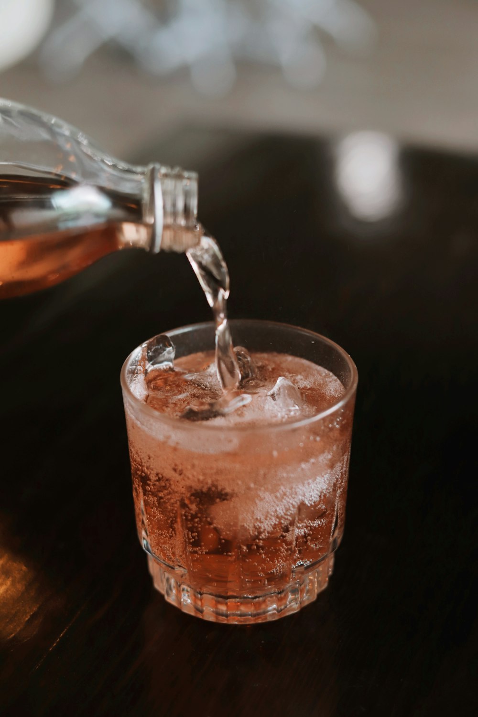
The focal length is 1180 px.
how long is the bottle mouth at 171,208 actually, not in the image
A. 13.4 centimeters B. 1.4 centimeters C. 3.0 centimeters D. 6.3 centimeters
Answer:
C
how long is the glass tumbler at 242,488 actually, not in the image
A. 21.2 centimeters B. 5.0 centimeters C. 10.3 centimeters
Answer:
C
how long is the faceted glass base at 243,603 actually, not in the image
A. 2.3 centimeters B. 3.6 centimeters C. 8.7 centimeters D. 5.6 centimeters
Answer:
D
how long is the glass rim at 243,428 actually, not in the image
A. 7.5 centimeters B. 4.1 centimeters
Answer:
A
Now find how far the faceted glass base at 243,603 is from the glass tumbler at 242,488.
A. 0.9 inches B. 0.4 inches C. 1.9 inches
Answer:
C
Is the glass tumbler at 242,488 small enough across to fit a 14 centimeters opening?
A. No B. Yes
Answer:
B
